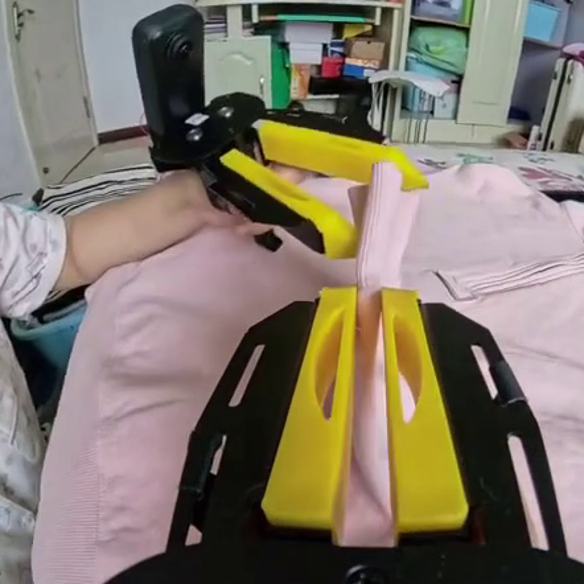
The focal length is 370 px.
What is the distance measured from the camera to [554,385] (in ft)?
0.882

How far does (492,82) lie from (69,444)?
3.334 meters

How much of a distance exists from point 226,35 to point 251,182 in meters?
2.703

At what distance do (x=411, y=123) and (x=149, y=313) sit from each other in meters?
2.866

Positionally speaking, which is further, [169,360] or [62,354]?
[62,354]

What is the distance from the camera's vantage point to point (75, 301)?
77.3 cm

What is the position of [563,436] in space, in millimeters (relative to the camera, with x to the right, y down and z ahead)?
(206, 114, 223)

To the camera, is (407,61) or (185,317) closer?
(185,317)

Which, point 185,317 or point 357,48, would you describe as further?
point 357,48

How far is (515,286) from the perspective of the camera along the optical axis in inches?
15.32

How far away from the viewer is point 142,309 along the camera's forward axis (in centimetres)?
38.9

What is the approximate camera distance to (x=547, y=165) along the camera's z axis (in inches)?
34.28

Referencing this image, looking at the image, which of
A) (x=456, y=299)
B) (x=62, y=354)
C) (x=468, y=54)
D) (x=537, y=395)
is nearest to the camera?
(x=537, y=395)

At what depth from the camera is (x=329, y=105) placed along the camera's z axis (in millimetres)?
3025

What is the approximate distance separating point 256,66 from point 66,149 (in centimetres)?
156.1

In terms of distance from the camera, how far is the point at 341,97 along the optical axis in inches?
113.15

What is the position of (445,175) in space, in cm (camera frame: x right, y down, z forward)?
(28.5, -22.5, 64.4)

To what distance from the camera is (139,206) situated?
43.1 cm

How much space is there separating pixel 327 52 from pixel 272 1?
2.369 ft

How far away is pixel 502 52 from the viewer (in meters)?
2.277

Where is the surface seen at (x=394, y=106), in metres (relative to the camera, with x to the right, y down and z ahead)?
(0.727, -1.414, 2.547)

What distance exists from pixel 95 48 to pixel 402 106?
261.6 centimetres

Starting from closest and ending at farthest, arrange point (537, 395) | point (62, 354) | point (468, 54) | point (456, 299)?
point (537, 395)
point (456, 299)
point (62, 354)
point (468, 54)
